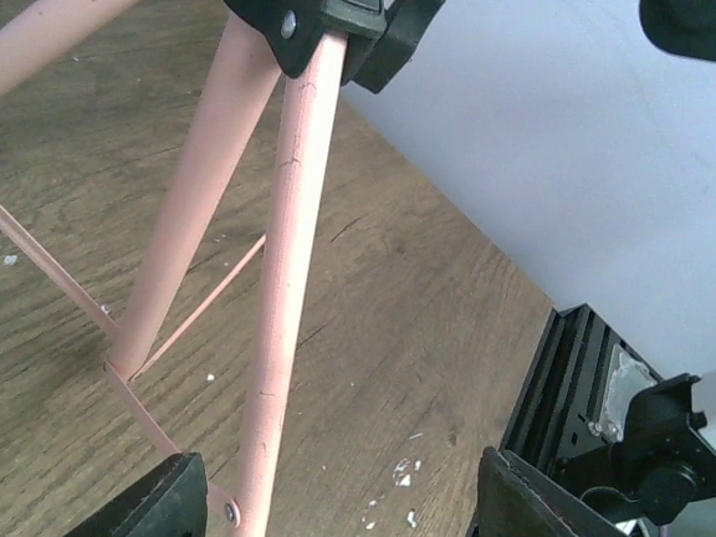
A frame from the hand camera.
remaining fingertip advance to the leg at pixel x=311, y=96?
5.4 cm
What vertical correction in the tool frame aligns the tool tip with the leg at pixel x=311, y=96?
6.7 cm up
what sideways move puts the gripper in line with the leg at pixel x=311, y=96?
0.7 cm left
